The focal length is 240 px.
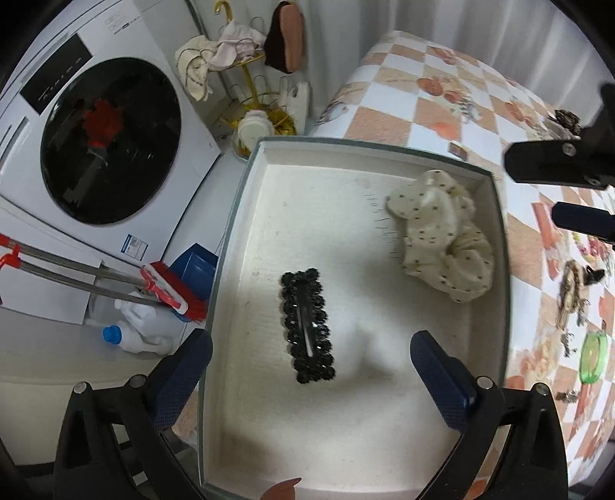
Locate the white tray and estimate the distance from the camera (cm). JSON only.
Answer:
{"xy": [500, 246], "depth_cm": 14.3}

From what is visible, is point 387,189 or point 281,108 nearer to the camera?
point 387,189

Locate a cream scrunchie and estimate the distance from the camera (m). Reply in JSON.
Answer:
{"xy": [442, 235], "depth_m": 0.137}

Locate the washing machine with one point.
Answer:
[112, 142]

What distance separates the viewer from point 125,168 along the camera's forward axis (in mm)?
493

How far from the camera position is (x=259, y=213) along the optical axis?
0.643 ft

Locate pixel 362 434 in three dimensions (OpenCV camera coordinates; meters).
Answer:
(0.039, 0.129, 0.140)

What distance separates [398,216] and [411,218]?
0.75 inches

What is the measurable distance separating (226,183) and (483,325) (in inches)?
38.27

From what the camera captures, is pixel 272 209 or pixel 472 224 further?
pixel 272 209

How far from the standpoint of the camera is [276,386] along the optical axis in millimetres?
156

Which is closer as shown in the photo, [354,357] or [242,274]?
[354,357]

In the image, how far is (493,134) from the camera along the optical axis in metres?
0.211

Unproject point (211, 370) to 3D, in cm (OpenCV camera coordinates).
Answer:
(-6.8, 7.5, 14.2)

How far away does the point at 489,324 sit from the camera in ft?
0.471

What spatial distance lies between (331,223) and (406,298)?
0.082 meters

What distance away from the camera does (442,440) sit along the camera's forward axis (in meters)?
0.131

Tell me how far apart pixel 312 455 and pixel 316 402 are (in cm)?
4.9

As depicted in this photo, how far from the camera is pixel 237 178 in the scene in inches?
35.75

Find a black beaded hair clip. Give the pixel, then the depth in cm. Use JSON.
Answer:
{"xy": [308, 327], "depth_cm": 15.9}

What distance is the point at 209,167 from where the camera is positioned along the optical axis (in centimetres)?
88.8
